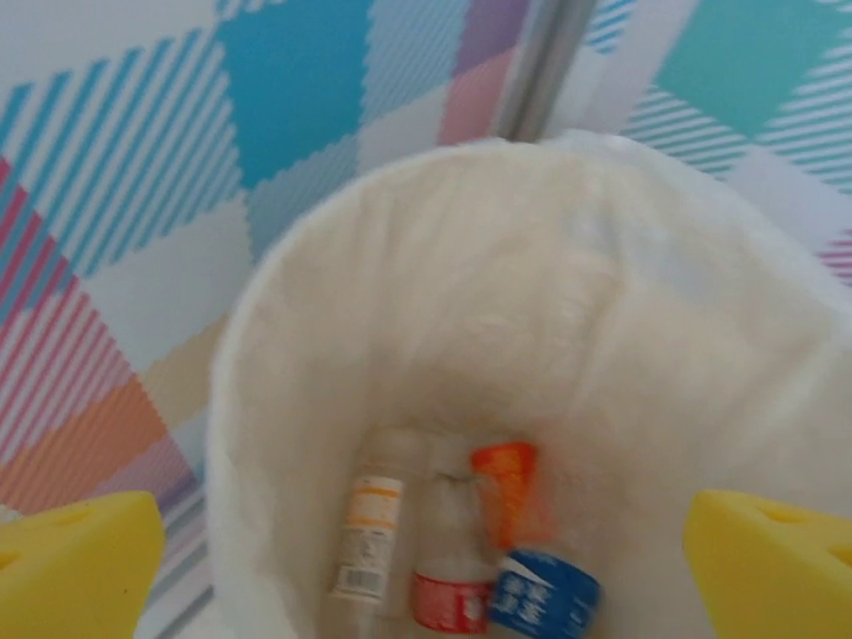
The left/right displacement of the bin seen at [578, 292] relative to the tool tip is 0.095 m to the right.
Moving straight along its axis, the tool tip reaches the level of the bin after 0.218 m.
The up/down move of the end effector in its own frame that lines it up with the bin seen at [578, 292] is 0.048 m down.
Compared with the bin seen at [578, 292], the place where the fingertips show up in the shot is lower.
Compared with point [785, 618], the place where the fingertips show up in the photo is higher.
